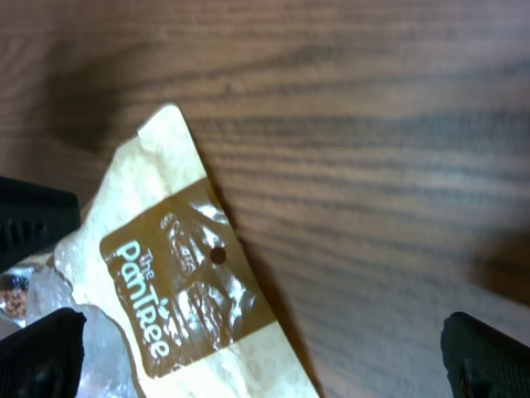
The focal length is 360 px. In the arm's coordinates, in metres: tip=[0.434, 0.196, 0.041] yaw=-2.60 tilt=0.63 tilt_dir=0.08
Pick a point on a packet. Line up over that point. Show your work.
Packet: pixel (150, 263)
Spot straight below the gripper: (341, 274)
Offset right in the image ≈ -0.082 m
Offset up in the image ≈ -0.007 m (measured parallel to the ground, though from here the point appears above the landing spot)
Image right, in the arm's axes = (cos(yaw), sin(yaw)) = (cos(-2.60), sin(-2.60)) = (-0.857, -0.516)
Image up, in the arm's axes = (-sin(yaw), cos(yaw)) = (0.516, -0.857)
Move = offset right * image right + offset up * image up = -0.082 * (-0.857, -0.516) + (-0.007) * (0.516, -0.857) = (0.067, 0.048) m
New position = tip + move = (0.434, 0.196) + (0.067, 0.048) = (0.501, 0.244) m
Distance to move = sqrt(0.067^2 + 0.048^2) = 0.082 m
Lined up before the move (within 0.02 m)? 0.082 >= 0.02, so no
